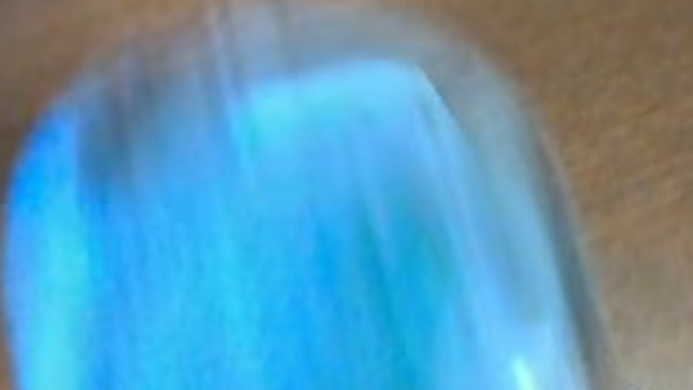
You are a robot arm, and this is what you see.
how about the point at column 492, row 164, is it farther than 18 inches from the camera
No.
Between the point at column 32, row 388 and the point at column 265, row 68, what's the distance, in inches?
4.3
Out of the point at column 581, row 14 and the point at column 32, row 388, which one is the farther away?
point at column 581, row 14
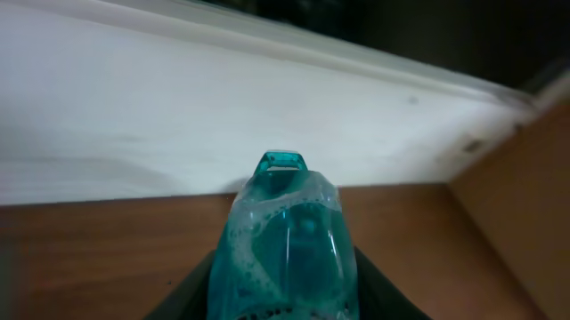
how about the point at column 512, row 301, is it farther than 10 inches from the camera
Yes.
Between the point at column 83, row 19 and the point at column 57, row 123, what's the distance, in inches?
6.5
Out of the point at column 230, row 254 and the point at column 119, row 217, which one is the farther away?
point at column 119, row 217
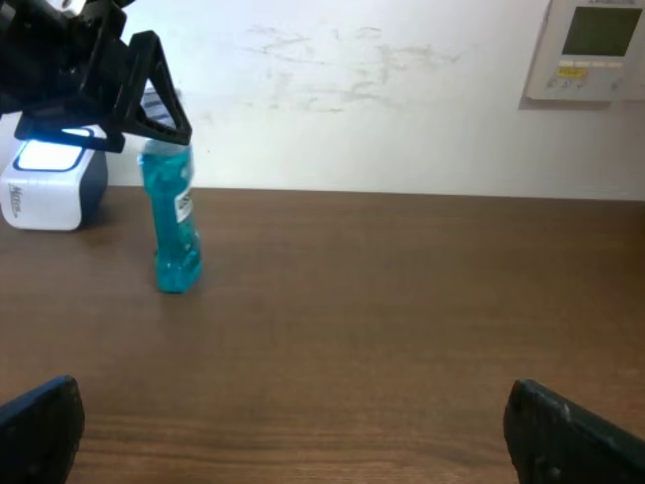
how about the point at column 269, row 98, is it farther than 10 inches from the camera
Yes.
Between the point at column 368, row 195 and the point at column 507, row 258, what's the distance, in inches?
8.2
